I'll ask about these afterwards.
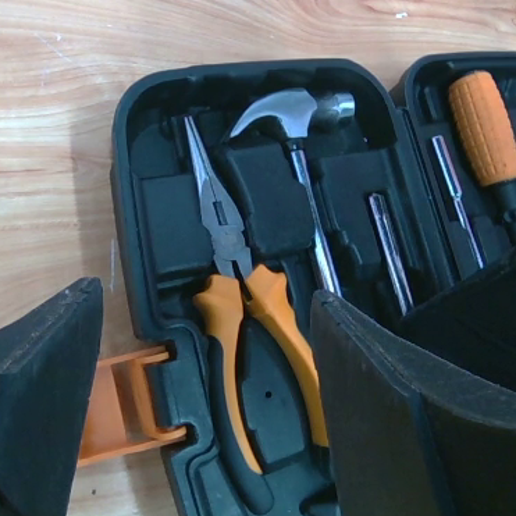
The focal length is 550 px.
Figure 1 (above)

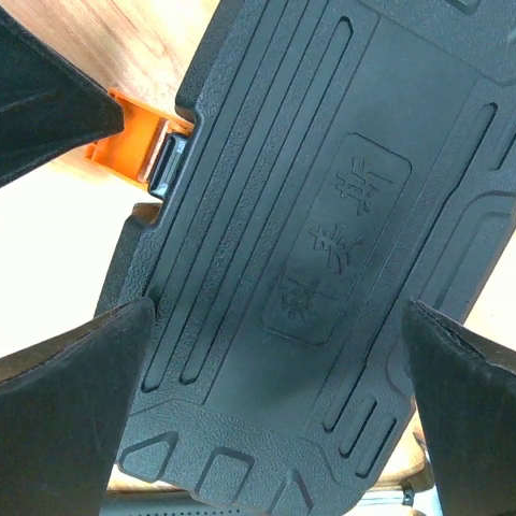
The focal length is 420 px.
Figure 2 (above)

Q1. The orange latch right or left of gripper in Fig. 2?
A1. left

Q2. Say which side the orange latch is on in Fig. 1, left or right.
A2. left

